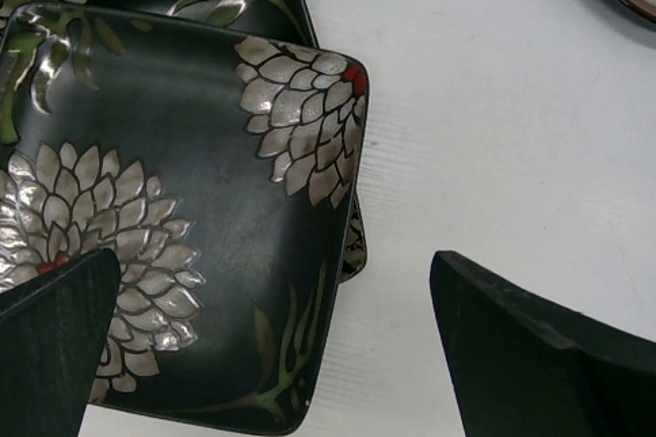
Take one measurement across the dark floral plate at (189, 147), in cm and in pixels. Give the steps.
Physical span ≈ 19.3 cm
Edge pixels: (107, 404), (191, 22)
Apparent span = sqrt((191 - 107)^2 + (404 - 22)^2) = 391 px
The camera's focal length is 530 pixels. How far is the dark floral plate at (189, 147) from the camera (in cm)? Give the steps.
Distance = focal length * physical span / apparent span = 530 * 19.3 / 391 = 26.2 cm
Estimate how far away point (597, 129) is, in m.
0.312
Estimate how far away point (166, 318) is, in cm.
26.5
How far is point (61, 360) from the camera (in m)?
0.114
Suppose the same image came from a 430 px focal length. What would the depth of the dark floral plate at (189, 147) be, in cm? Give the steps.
Distance = focal length * physical span / apparent span = 430 * 19.3 / 391 = 21.2 cm
